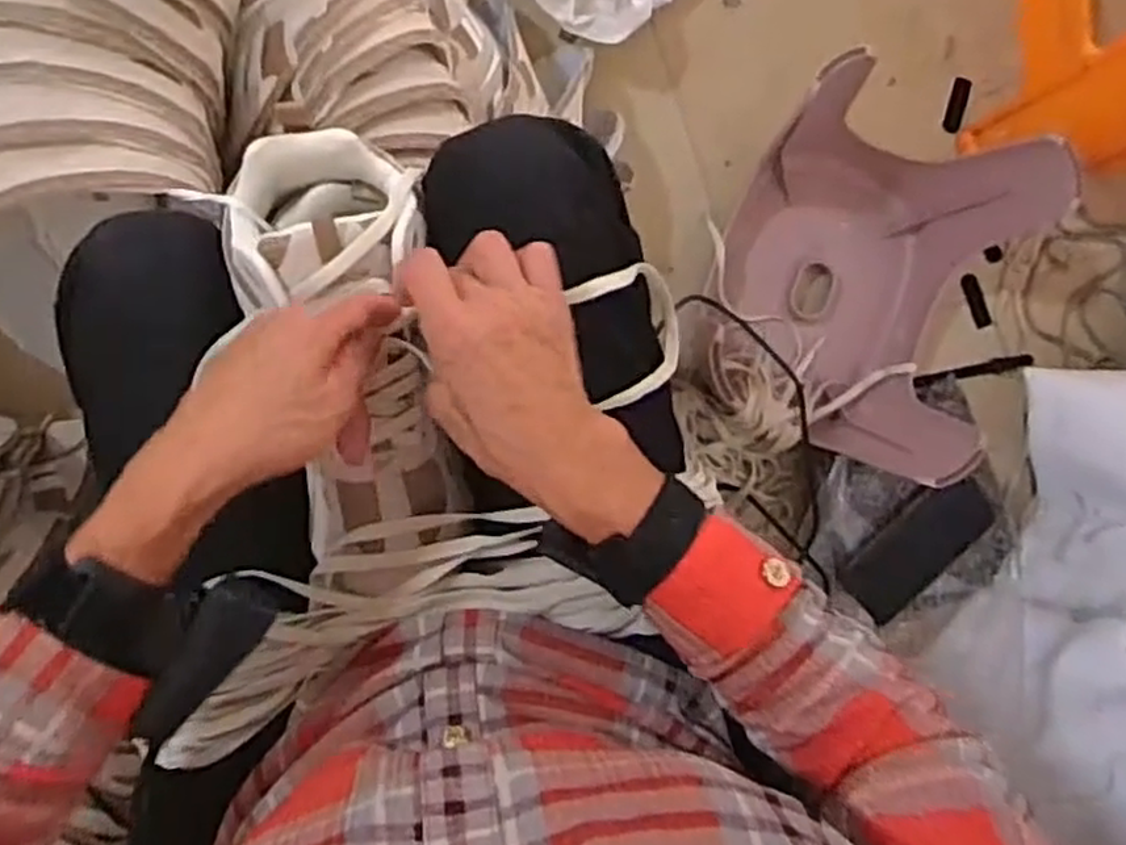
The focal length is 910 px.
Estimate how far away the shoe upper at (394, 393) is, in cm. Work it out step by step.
Opposite edges: (312, 131), (370, 595)
Physical size ≈ 25.0 cm
Size in the image = sqrt((370 - 312)^2 + (595 - 131)^2) = 468 px
Distance from the camera = focal length * physical size / size in the image = 910 * 25.0 / 468 = 48.6 cm
